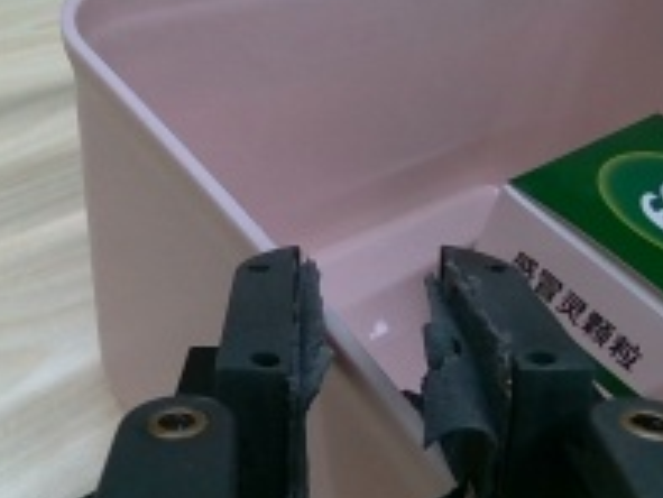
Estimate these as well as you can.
Question: From where the camera is, is the box wall at (173,193) the more distant one compared to the surface at (237,25)? Answer in JSON.
Answer: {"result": false}

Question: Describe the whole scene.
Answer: A pink plastic bin with rounded corners stands on a pale, wood-grained surface. Inside it on the right is a green and white box with black Chinese characters on its side. In the foreground, two dark gripper fingers with worn, peeling pads sit on either side of the bin's rim.

Question: Tell me the distance from the viewpoint to the surface at (119,280). Measure in meters. Answer in JSON.
Answer: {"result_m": 0.182}

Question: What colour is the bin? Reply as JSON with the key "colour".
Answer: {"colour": "pink"}

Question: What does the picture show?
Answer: A dark two-fingered gripper is positioned over the edge of a pink bin that holds a green and white box with Chinese writing on it.

